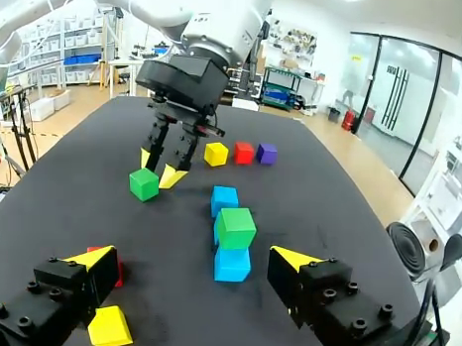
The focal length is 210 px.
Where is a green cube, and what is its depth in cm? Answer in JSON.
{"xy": [235, 227], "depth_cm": 18.4}
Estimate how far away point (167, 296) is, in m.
0.17
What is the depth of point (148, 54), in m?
2.29
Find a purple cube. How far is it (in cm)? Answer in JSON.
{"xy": [268, 153], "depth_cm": 39.2}
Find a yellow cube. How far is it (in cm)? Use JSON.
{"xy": [109, 331], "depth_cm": 11.3}
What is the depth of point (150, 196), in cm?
28.2
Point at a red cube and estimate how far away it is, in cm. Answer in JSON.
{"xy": [244, 151], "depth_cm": 37.8}
